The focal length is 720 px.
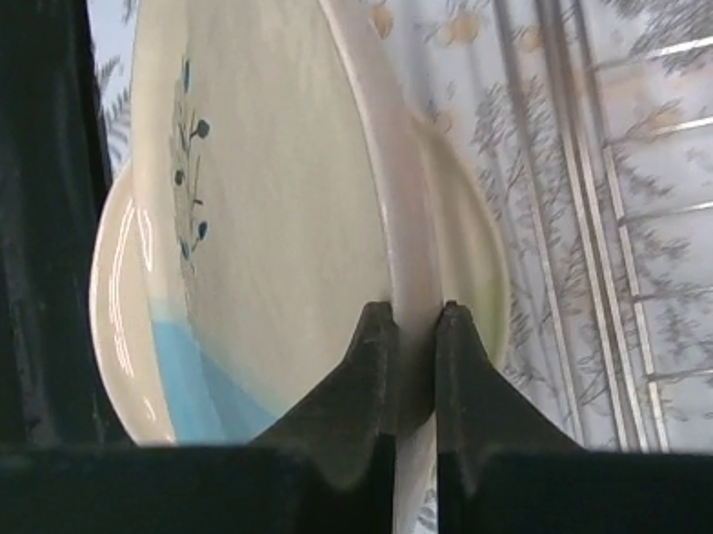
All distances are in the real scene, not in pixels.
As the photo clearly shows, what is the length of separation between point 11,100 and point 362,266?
1.049 feet

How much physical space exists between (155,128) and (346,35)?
0.14 metres

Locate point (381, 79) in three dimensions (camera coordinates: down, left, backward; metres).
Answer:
(-0.038, -0.005, -0.144)

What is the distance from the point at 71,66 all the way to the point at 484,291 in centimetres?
25.3

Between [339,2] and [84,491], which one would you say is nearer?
[84,491]

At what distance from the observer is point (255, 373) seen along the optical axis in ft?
0.72

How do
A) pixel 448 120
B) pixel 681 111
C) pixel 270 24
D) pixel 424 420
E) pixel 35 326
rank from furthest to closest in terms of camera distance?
pixel 35 326
pixel 448 120
pixel 681 111
pixel 270 24
pixel 424 420

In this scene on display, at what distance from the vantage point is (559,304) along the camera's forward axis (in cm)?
29.5

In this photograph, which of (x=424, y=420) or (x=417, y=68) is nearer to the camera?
(x=424, y=420)

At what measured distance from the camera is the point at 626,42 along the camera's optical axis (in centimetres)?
27.9

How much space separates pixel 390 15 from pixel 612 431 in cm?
20.5

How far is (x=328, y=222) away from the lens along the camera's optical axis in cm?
17.6

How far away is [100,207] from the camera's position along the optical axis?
38.5 centimetres

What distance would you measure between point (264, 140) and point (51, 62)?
25.1 centimetres

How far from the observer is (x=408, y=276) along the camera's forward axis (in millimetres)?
130

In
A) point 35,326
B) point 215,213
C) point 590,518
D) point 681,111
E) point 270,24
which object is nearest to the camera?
point 590,518

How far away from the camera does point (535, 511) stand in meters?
0.03

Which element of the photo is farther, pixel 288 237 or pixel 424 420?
pixel 288 237

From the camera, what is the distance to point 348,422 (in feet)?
0.29

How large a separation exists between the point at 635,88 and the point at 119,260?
249 mm

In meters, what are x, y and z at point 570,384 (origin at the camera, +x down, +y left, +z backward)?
(0.049, -0.089, -0.294)

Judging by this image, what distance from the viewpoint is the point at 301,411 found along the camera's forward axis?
3.61 inches

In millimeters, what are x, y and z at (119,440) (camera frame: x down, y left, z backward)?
(89, 122, -388)
